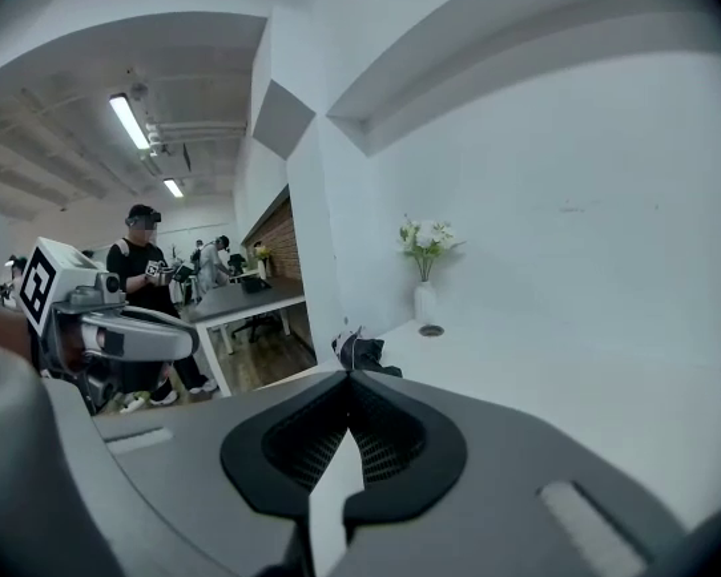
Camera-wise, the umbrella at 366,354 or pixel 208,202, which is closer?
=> The umbrella at 366,354
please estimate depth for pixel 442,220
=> Approx. 0.510 meters
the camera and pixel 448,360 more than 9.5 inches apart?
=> Yes
